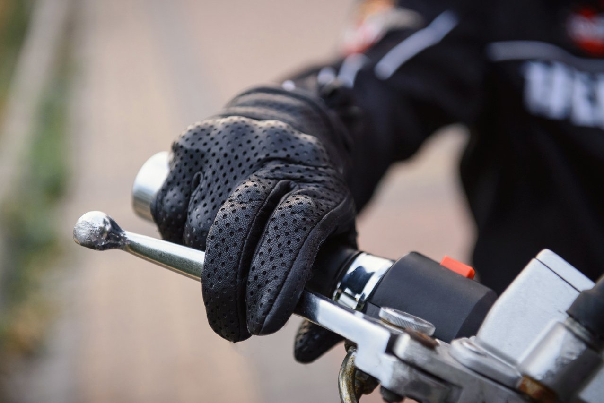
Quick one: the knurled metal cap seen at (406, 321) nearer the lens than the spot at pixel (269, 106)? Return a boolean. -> True
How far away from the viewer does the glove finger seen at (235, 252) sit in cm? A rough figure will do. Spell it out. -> Forty-one centimetres.
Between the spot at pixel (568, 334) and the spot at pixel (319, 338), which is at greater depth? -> The spot at pixel (319, 338).
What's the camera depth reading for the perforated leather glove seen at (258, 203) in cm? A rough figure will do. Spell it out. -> Forty-two centimetres.
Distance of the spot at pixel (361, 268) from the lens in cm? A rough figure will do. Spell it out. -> Forty-two centimetres.
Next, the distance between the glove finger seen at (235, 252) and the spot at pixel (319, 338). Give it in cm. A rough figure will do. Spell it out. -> Seven centimetres.
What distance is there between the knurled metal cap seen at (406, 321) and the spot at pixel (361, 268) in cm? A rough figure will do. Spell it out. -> Five centimetres.
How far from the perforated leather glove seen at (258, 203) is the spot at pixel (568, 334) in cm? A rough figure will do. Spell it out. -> Fifteen centimetres.
